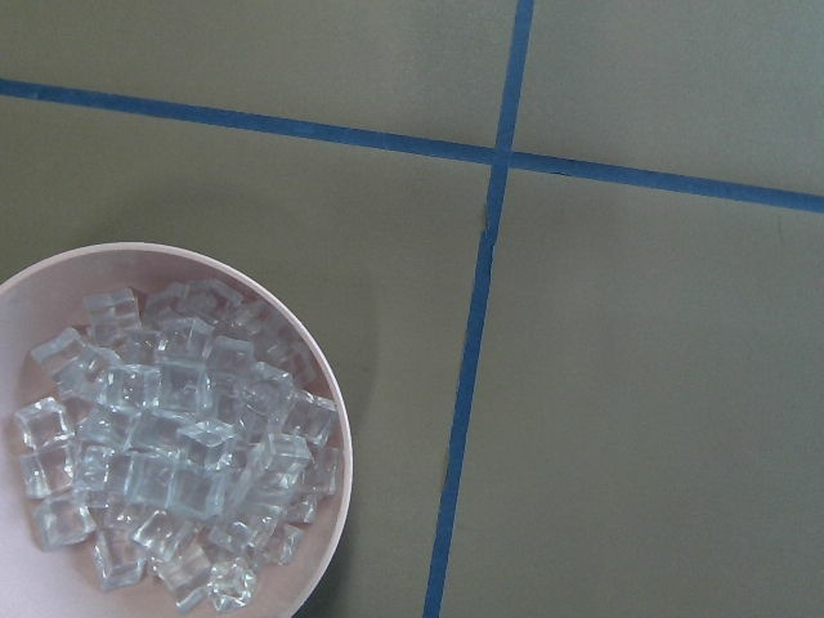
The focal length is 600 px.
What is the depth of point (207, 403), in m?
0.310
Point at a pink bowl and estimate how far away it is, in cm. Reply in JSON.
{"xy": [49, 585], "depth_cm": 31.1}
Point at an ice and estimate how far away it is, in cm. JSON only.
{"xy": [44, 425], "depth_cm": 32.4}
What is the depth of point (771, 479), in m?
0.361
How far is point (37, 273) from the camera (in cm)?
27.2
